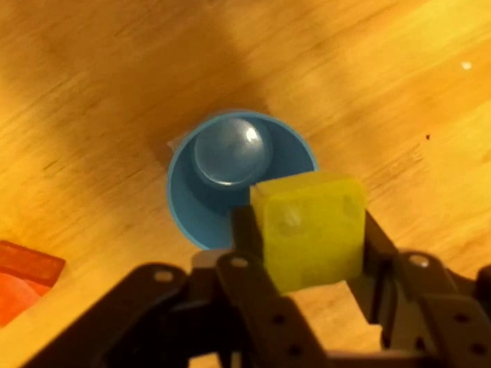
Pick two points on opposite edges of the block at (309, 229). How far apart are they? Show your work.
True size ≈ 3.1 cm
Edge pixels: (263, 239), (364, 218)
Size in the image = sqrt((364 - 263)^2 + (239 - 218)^2) = 103 px
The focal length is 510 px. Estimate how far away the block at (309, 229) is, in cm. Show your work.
Depth = focal length * true size / size in the image = 510 * 3.1 / 103 = 15.3 cm
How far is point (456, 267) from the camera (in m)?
0.395
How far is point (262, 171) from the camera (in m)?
0.342
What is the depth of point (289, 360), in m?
0.086
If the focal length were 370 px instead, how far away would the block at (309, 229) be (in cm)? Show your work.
Depth = focal length * true size / size in the image = 370 * 3.1 / 103 = 11.1 cm
